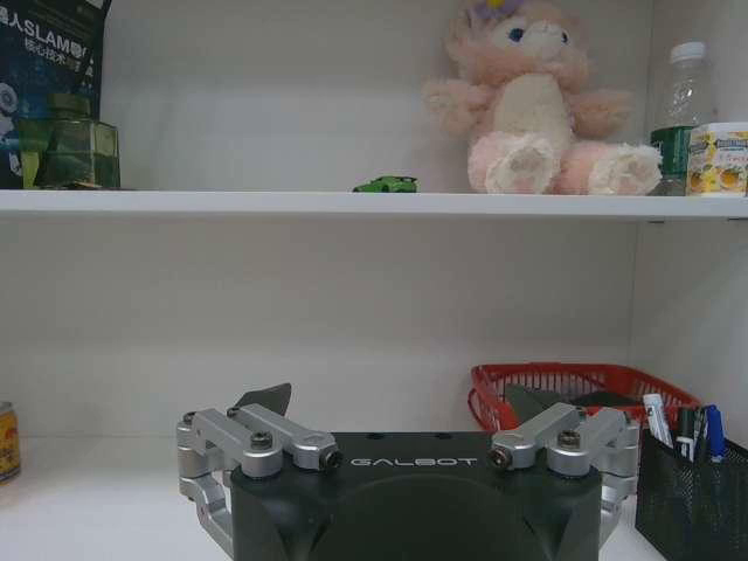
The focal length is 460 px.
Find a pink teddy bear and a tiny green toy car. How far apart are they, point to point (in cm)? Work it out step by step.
Pink teddy bear: at (526, 111), depth: about 53.5 cm
Tiny green toy car: at (388, 184), depth: about 48.8 cm
Difference across the image: about 18.9 cm
Depth difference = 53.5 - 48.8 = 4.7 cm
Total distance = sqrt(difference across the image^2 + depth difference^2) = sqrt(18.9^2 + 4.7^2) = 19.5 cm
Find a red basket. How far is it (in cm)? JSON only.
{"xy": [575, 380], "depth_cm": 69.1}
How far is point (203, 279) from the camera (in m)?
0.670
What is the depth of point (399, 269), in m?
0.676
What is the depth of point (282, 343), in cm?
68.4
